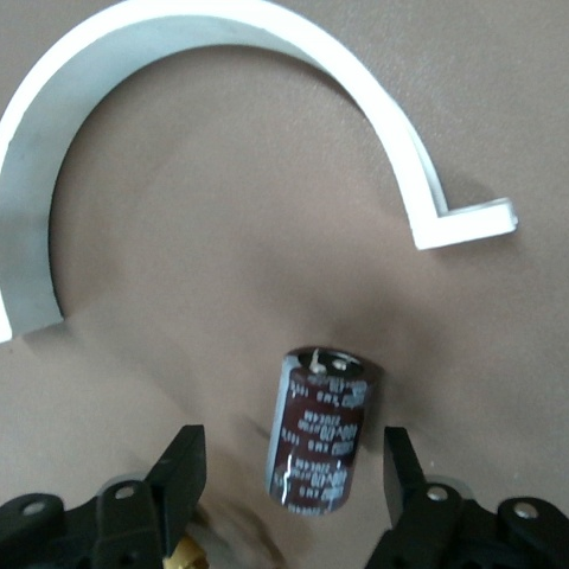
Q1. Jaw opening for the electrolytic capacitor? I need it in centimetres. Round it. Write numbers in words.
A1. Three centimetres.

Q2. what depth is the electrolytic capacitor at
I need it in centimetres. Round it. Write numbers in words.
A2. Fourteen centimetres.

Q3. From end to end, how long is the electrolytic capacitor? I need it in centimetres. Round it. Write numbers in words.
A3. Five centimetres.

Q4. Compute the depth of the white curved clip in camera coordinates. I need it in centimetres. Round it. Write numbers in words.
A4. Seventeen centimetres.

